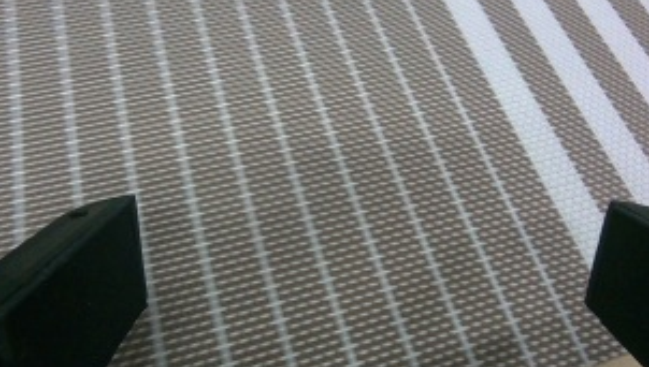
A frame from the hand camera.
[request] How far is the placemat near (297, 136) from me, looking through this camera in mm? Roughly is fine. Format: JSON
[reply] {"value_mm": 125}
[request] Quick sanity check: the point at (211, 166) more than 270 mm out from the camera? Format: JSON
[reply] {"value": false}
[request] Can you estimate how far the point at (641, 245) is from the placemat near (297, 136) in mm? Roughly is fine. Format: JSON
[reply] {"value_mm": 80}
